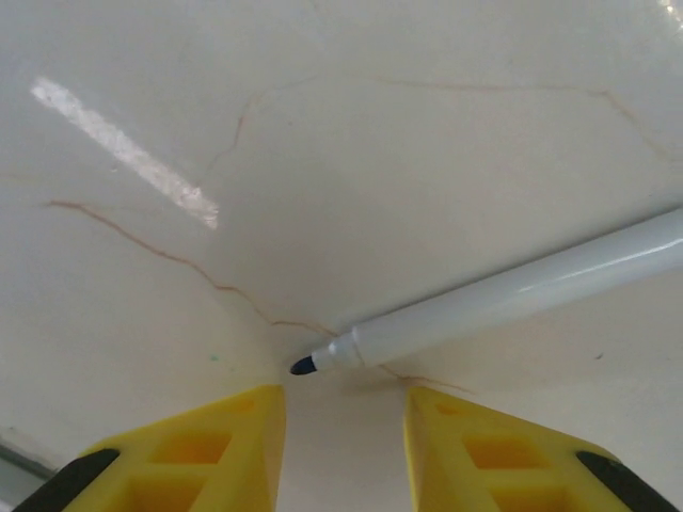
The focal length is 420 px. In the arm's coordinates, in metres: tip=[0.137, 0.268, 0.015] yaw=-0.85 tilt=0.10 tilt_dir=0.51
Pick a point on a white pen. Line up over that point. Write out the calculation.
White pen: pixel (644, 250)
Going straight down, the gripper lands at: (345, 398)
Error right in the image: about 0.058 m
Error up in the image: about 0.037 m
Image right, in the arm's axes = (cos(yaw), sin(yaw)) = (cos(-0.85), sin(-0.85)) = (0.660, -0.751)
Image up, in the arm's axes = (-sin(yaw), cos(yaw)) = (0.751, 0.660)
Move = error right * image right + error up * image up = 0.058 * (0.660, -0.751) + 0.037 * (0.751, 0.660) = (0.066, -0.019) m
New position = tip + move = (0.137, 0.268) + (0.066, -0.019) = (0.203, 0.249) m
Distance to move = sqrt(0.066^2 + (-0.019)^2) = 0.069 m
Lined up already (within 0.02 m)? 0.069 >= 0.02, so no
